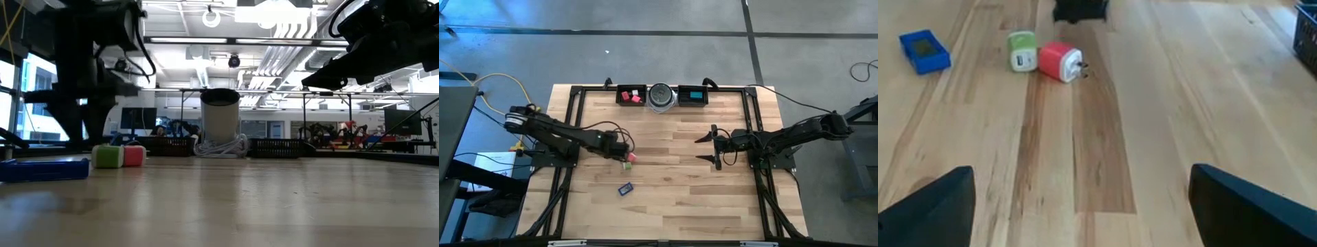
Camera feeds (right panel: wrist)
Q1. Give me the width of the red block located at (x=1060, y=62), please. Report lengths in metres.
A1. Roughly 0.046 meters.

